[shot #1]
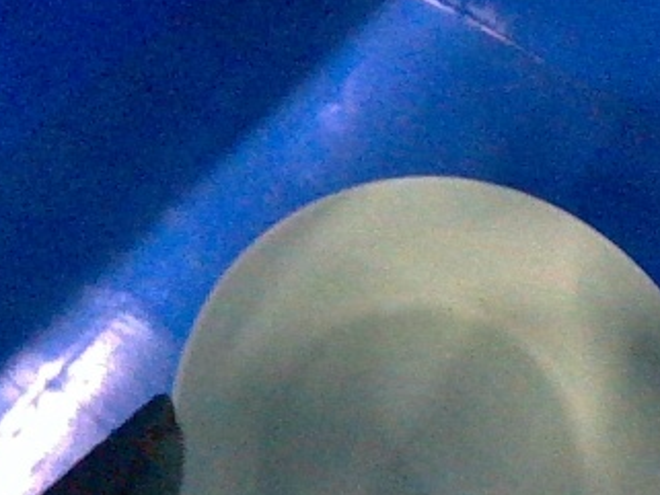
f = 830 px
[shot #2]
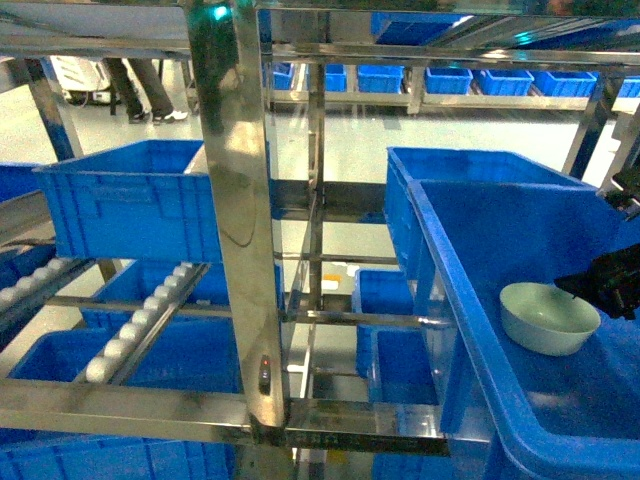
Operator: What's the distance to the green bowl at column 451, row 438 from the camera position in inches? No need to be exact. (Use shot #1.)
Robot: 9
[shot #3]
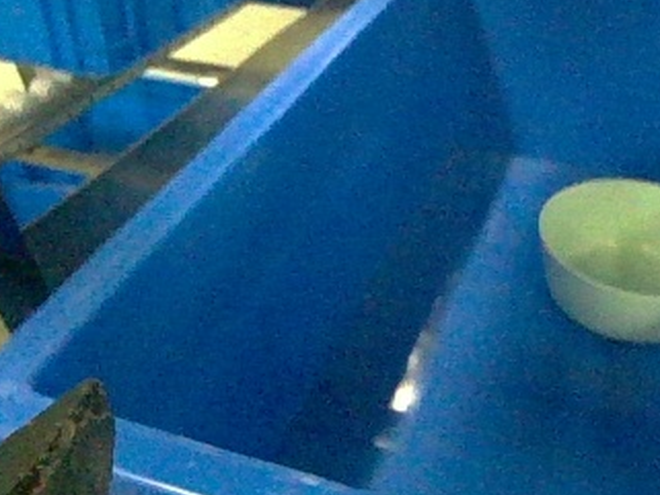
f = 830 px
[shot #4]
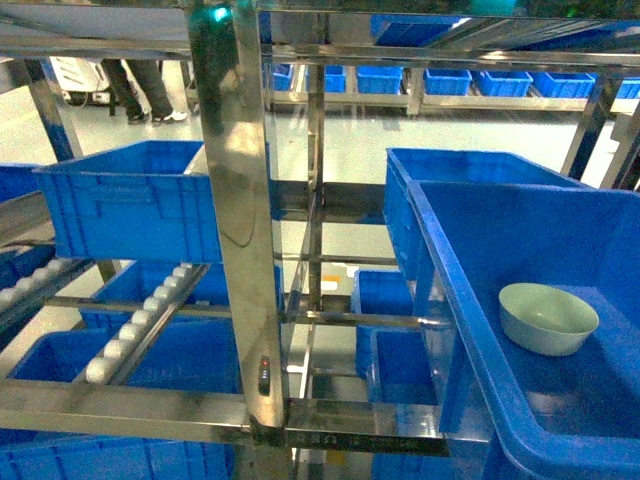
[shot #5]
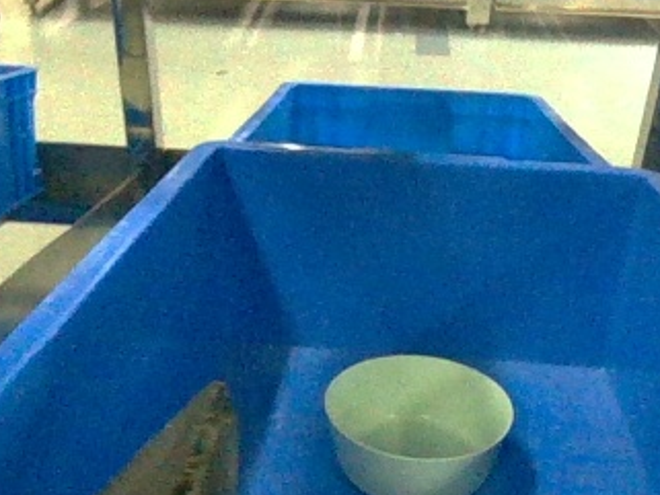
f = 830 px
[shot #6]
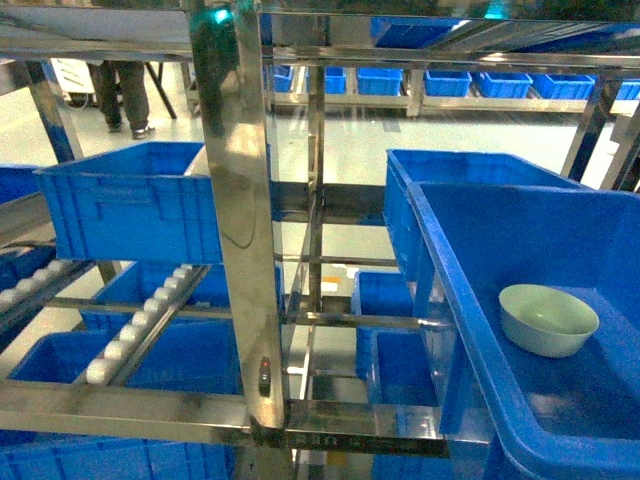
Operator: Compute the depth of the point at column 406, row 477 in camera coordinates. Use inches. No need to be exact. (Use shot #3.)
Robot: 17
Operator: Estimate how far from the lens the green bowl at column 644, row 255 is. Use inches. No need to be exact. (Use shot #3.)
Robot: 21
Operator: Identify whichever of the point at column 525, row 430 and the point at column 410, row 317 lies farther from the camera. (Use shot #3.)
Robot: point at column 410, row 317
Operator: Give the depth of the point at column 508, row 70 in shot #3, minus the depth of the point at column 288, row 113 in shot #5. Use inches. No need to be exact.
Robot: -15
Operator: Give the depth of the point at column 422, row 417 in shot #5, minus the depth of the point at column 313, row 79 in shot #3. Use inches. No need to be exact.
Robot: 8
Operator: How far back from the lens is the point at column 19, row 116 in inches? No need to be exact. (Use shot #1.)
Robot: 10
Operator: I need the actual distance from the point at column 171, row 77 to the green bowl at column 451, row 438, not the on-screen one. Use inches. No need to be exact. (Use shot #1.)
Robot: 6
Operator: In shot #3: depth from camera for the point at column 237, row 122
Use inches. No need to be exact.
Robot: 14
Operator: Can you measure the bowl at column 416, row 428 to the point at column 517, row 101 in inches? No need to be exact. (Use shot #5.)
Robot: 23
